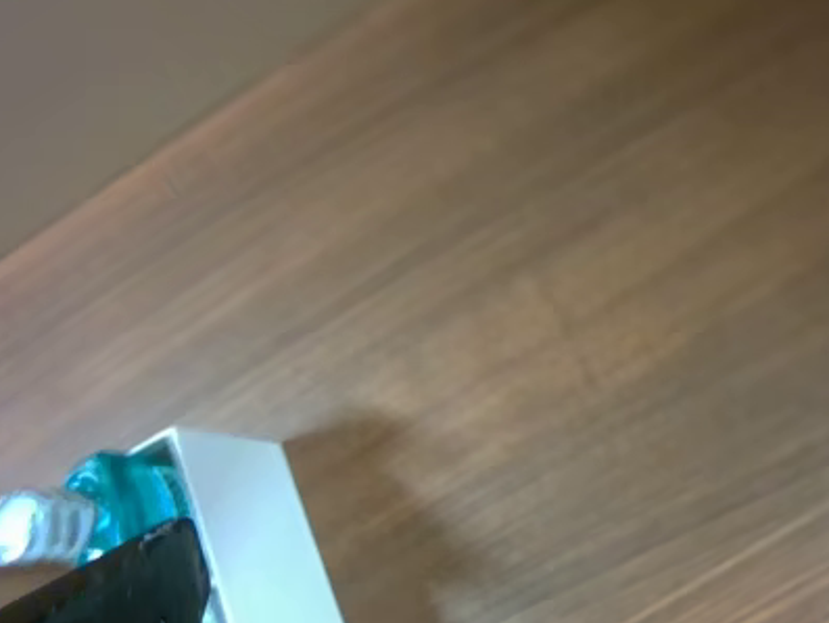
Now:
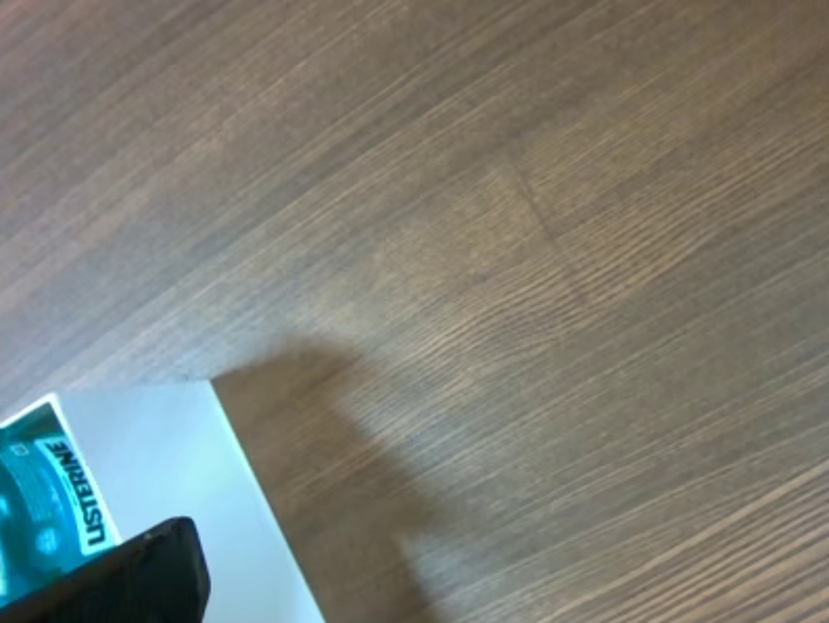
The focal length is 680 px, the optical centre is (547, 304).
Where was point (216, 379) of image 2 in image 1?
[285, 442]
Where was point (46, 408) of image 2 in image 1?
[164, 441]
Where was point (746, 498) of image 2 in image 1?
[729, 552]
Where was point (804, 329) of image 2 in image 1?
[774, 407]
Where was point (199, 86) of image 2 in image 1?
[299, 214]
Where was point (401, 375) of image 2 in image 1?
[441, 442]
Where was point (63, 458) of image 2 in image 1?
[170, 484]
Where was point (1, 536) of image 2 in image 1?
[123, 531]
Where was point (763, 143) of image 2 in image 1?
[737, 260]
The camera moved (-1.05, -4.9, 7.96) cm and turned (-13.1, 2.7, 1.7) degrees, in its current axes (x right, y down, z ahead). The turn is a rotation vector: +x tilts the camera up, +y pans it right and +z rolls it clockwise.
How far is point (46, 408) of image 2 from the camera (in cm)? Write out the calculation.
Match in image 1: (164, 441)
Lens distortion: small
Corrected for the turn = (164, 441) rotated by (13.1, -2.7, -1.7) degrees = (131, 297)
Parallax in y = 297 − 408 = -111 px
Pixels from centre = 297 − 304 = -7 px
Depth = (focal length × move down − pixels from centre × move ahead) / parallax = (680 × (-4.9) − (-7) × 7.96) / (-111) = (-3332 − (-55.72)) / (-111) = -3276.28 / (-111) = 29.5 cm
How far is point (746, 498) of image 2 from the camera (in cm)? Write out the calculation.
Match in image 1: (729, 552)
Lens distortion: small
Corrected for the turn = (729, 552) rotated by (13.1, -2.7, -1.7) degrees = (691, 380)
Parallax in y = 380 − 498 = -118 px
Pixels from centre = 380 − 304 = 76 px
Depth = (focal length × move down − pixels from centre × move ahead) / parallax = (680 × (-4.9) − 76 × 7.96) / (-118) = (-3332 − 604.96) / (-118) = -3936.96 / (-118) = 33.4 cm
